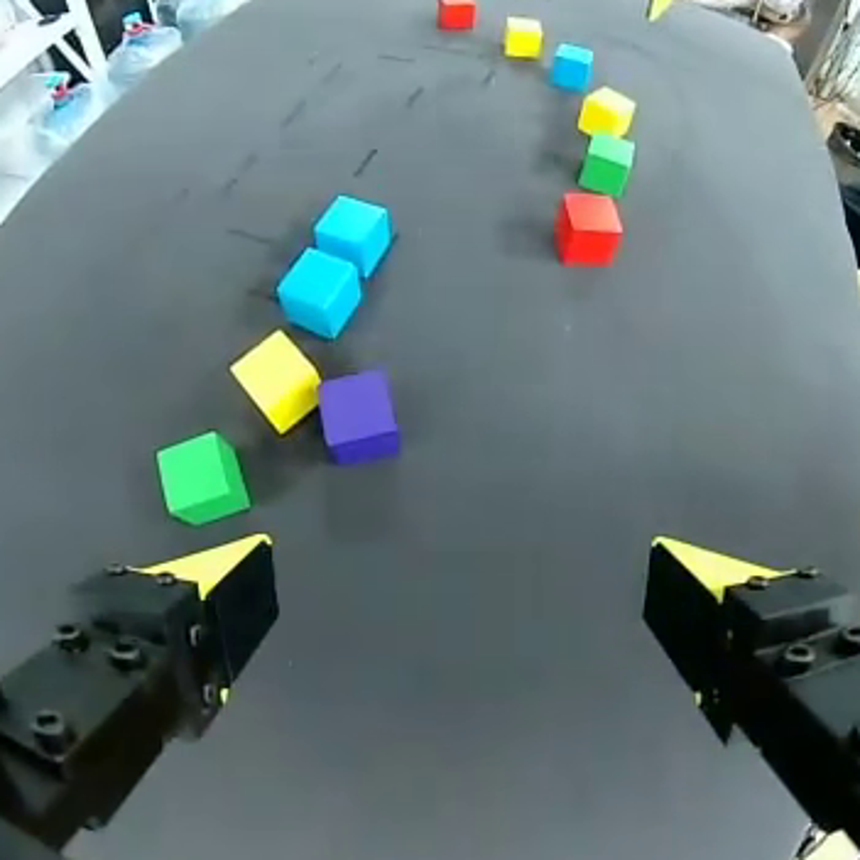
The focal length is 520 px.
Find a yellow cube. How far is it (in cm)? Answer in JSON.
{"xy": [280, 380], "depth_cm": 21.9}
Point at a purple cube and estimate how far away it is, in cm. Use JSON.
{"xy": [356, 405], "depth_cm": 21.6}
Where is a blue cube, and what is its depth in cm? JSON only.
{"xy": [319, 290], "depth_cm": 24.4}
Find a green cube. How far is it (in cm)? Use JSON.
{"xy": [199, 469], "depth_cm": 19.7}
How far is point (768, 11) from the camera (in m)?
1.406
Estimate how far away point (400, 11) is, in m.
0.466
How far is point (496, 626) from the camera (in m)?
0.200
